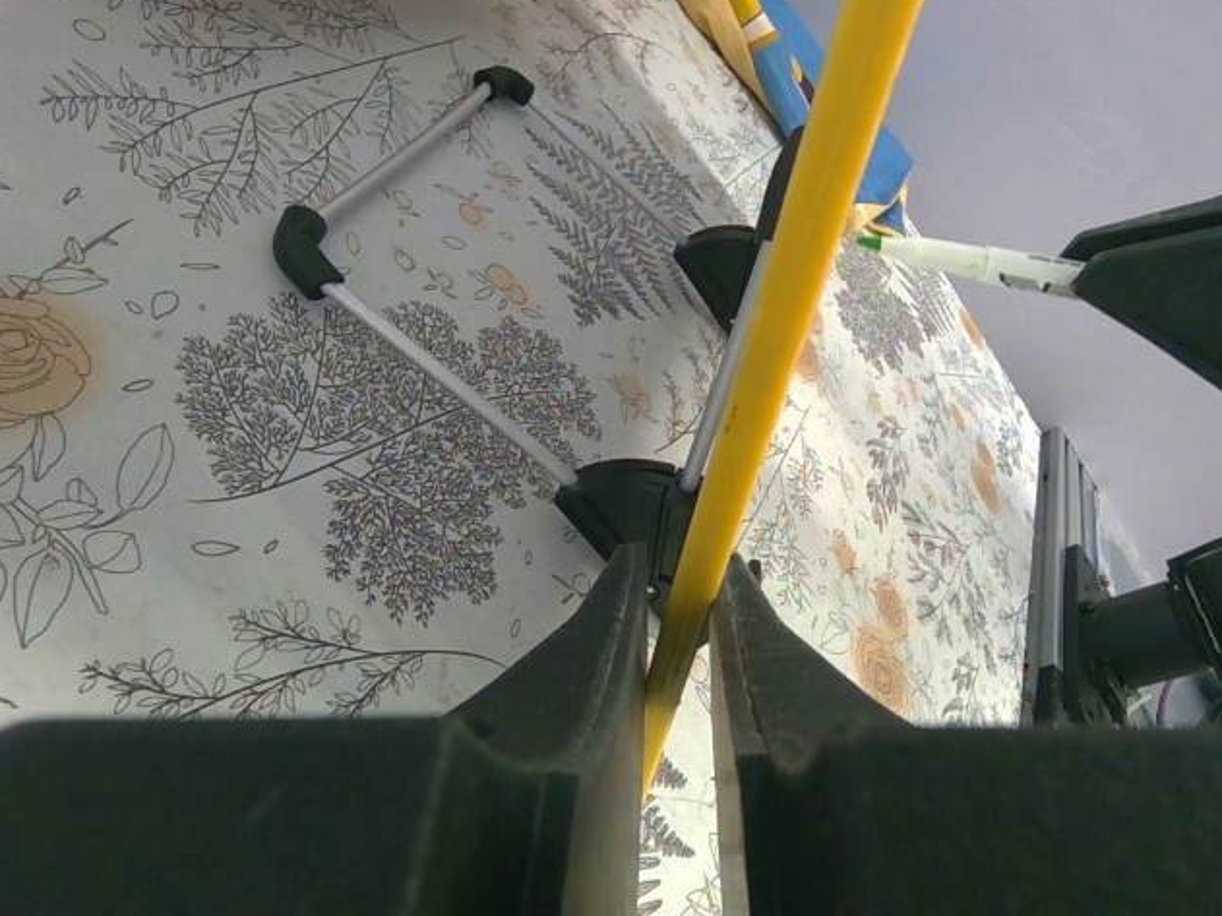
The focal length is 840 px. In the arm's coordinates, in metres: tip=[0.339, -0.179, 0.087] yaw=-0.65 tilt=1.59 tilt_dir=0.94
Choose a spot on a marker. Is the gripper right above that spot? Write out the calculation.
Marker: pixel (978, 262)
Where the gripper would land: (413, 712)
Gap right in the image ≈ 0.066 m
Gap up in the image ≈ 0.112 m
Image right, in the arm's axes = (cos(yaw), sin(yaw)) = (cos(-0.65), sin(-0.65)) = (0.796, -0.605)
Image up, in the arm's axes = (-sin(yaw), cos(yaw)) = (0.605, 0.796)
Move = gap right × image right + gap up × image up = 0.066 × (0.796, -0.605) + 0.112 × (0.605, 0.796) = (0.120, 0.049) m
Goal = tip + move = (0.339, -0.179) + (0.120, 0.049) = (0.459, -0.130) m
Length of the move = √(0.120² + 0.049²) = 0.130 m
Lined up (within 0.02 m)? 0.130 ≥ 0.02, so no
